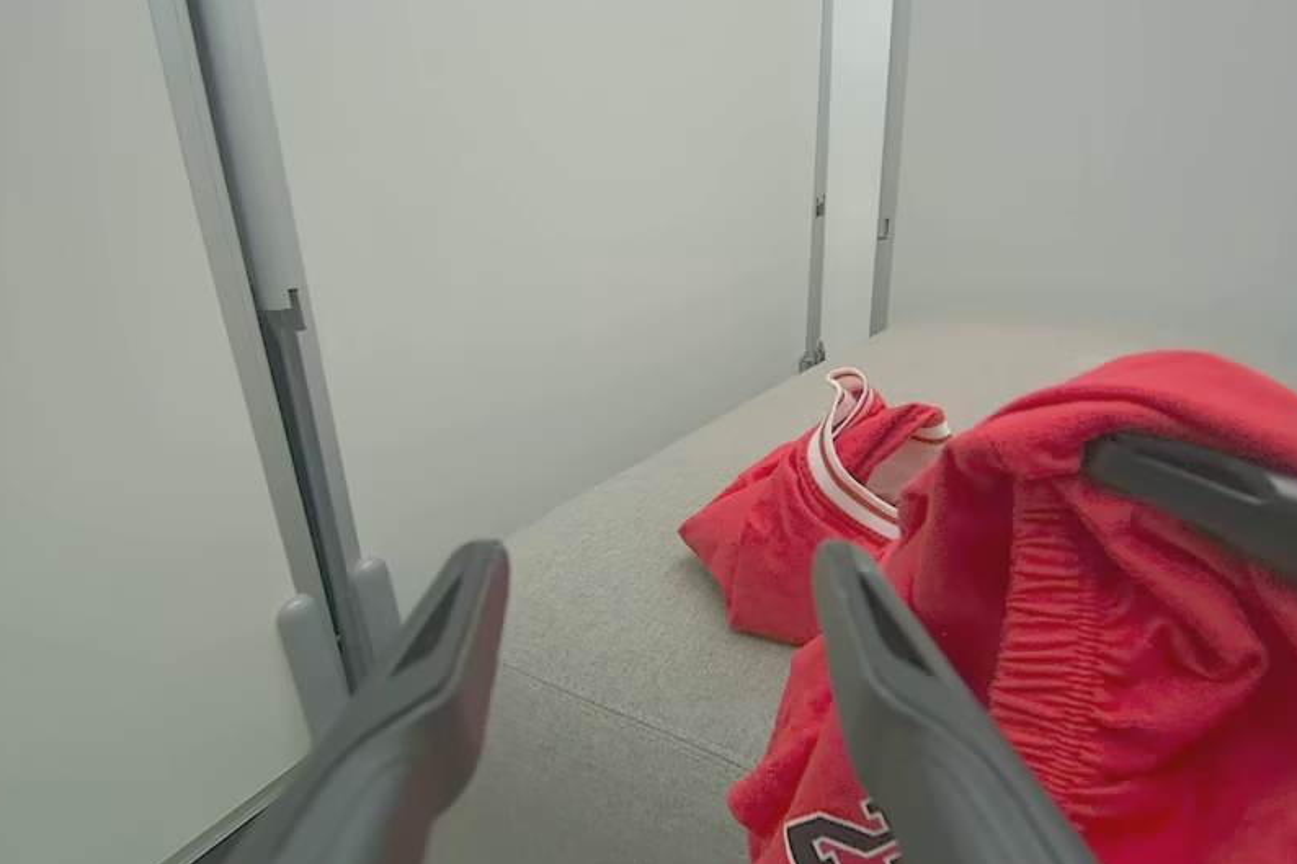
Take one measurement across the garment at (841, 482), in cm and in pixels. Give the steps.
Actual size ≈ 14.3 cm
Edges: (725, 604), (915, 406)
Size in pixels = sqrt((915 - 725)^2 + (604 - 406)^2) = 274 px
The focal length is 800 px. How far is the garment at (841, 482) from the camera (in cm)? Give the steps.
Depth = focal length * actual size / size in pixels = 800 * 14.3 / 274 = 41.8 cm
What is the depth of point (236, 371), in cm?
61.9
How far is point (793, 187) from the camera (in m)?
1.321
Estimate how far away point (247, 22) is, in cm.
56.6
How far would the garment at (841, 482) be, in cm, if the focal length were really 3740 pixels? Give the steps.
Depth = focal length * actual size / size in pixels = 3740 * 14.3 / 274 = 195.2 cm
